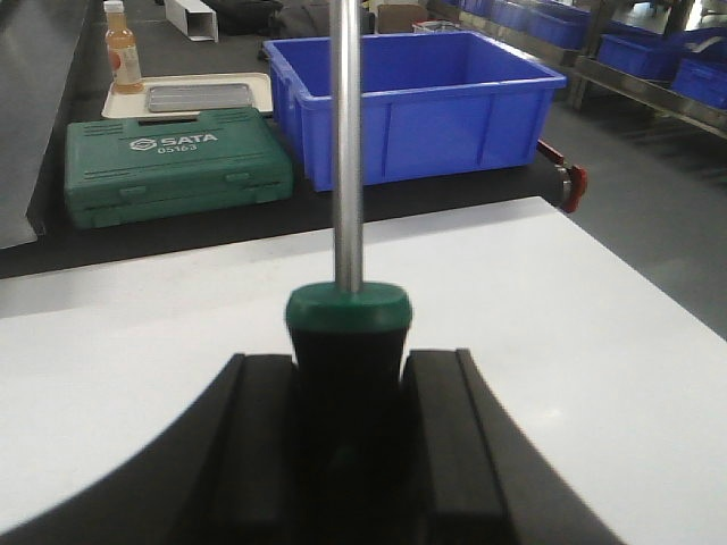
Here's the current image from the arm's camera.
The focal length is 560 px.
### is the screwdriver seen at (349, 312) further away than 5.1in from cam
No

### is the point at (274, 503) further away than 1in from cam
Yes

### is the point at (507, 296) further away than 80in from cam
No

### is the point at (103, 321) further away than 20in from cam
Yes

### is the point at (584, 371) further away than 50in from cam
No

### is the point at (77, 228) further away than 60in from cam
No

